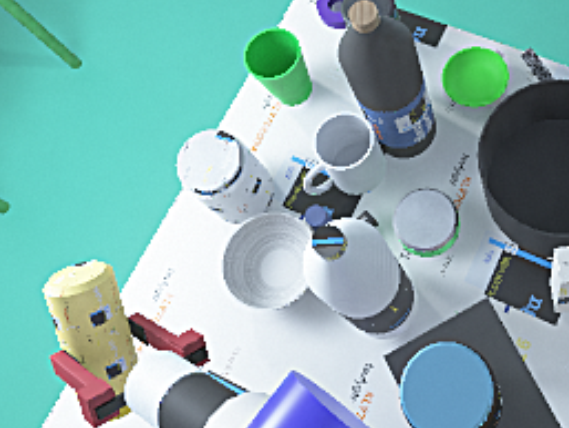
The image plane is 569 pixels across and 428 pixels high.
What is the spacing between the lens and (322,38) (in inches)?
45.46

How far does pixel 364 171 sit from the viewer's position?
3.279 feet

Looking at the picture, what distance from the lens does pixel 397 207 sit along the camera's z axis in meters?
1.01

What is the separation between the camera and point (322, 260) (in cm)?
75.4

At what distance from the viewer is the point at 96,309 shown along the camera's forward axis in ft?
2.64

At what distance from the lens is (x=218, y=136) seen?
1001mm

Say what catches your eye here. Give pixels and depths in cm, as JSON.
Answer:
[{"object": "jar", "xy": [224, 176], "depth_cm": 98.2}, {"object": "bowl", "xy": [474, 76], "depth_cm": 106.4}, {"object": "bottle", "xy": [359, 278], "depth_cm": 76.7}]
